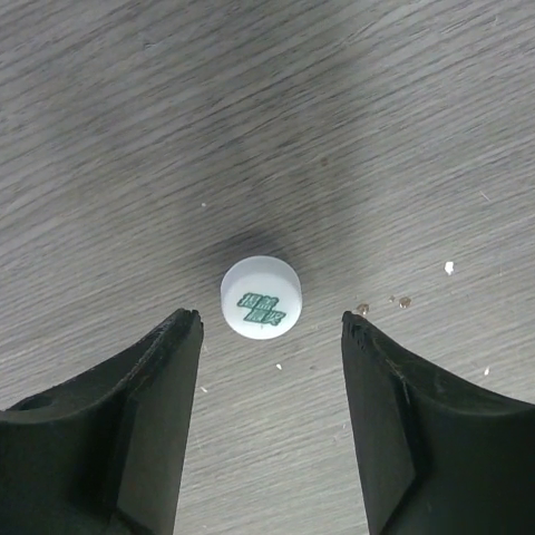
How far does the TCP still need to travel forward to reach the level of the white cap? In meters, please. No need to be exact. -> 0.01
